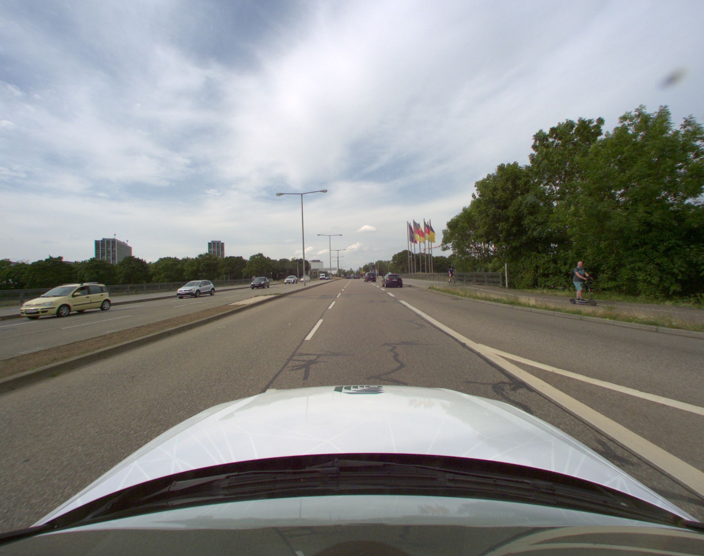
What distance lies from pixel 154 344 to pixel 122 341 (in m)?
0.61

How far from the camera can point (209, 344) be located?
6633 millimetres

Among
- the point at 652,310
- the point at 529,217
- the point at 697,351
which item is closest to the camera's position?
the point at 697,351

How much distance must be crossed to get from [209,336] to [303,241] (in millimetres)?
25635

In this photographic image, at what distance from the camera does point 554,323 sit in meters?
8.92

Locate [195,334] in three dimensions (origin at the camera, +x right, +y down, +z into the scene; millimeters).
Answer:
(-4023, 1428, 7702)

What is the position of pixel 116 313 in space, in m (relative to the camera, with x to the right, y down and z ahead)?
(-11.46, 1.68, 14.57)

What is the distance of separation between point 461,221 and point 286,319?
19168 millimetres

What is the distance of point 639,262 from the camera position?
41.7 ft

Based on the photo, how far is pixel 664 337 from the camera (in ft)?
23.3

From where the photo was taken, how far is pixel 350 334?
293 inches

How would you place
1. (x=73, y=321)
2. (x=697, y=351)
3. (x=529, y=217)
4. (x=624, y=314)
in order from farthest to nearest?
1. (x=529, y=217)
2. (x=73, y=321)
3. (x=624, y=314)
4. (x=697, y=351)

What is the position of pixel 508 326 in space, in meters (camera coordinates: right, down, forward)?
(4.39, 1.33, 8.31)

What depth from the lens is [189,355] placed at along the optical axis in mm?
5837

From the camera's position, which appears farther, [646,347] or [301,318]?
[301,318]

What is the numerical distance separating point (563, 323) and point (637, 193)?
28.7 ft

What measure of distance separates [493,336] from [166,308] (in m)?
15.2

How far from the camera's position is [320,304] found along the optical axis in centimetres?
1469

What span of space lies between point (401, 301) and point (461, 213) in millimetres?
14679

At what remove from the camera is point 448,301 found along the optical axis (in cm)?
1540

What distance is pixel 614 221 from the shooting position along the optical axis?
12.0 metres

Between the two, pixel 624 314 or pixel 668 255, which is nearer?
pixel 624 314
